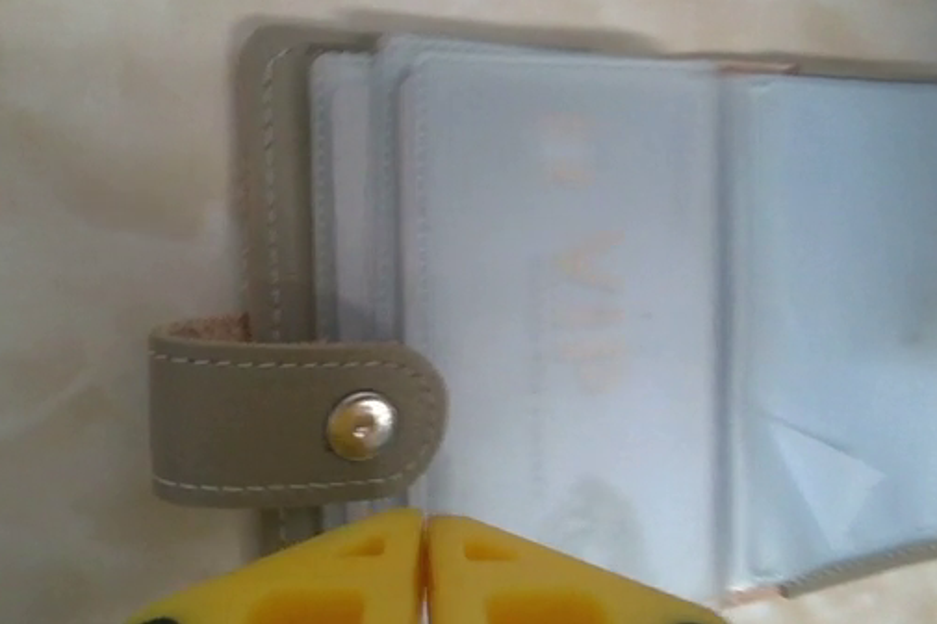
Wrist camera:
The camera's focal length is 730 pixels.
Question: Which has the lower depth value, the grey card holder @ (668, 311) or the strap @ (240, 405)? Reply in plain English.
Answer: The nearer one is the strap.

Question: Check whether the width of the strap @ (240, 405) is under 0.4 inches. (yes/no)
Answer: No

